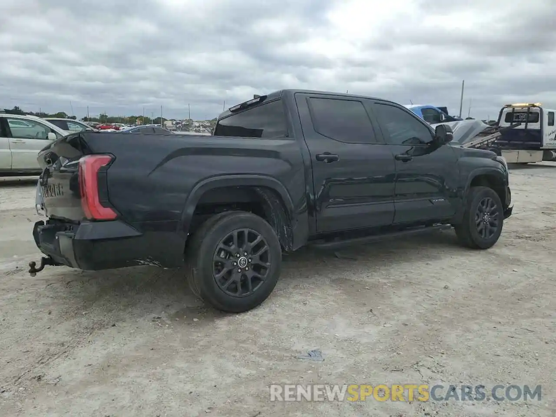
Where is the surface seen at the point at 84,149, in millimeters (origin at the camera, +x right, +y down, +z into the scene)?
(-1228, -377, 2771)

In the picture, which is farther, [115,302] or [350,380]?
[115,302]

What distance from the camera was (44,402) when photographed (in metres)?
2.25

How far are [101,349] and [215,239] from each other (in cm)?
103

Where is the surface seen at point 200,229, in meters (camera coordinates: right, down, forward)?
(-0.57, 0.15, 3.20)

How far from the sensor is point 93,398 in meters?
2.28

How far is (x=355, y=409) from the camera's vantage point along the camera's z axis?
2.20 meters

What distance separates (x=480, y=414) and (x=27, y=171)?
11080 mm

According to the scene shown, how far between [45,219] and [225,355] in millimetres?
1997

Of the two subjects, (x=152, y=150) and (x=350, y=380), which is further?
(x=152, y=150)

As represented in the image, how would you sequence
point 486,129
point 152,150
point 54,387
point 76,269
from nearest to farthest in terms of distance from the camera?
1. point 54,387
2. point 152,150
3. point 76,269
4. point 486,129

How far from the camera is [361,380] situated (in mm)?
2445

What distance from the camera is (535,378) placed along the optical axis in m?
2.46

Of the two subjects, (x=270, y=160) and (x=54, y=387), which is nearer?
(x=54, y=387)

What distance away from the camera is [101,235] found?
2742 mm

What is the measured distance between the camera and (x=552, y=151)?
58.0 feet

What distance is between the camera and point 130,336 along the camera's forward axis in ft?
9.79

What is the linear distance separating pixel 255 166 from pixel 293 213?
514 mm

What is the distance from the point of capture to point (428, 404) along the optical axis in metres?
2.24

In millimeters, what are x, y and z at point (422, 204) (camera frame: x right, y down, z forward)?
(1505, -38, 4527)

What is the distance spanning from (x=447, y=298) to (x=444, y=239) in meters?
2.29

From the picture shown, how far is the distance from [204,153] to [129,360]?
4.78ft

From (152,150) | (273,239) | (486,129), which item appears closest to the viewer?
(152,150)
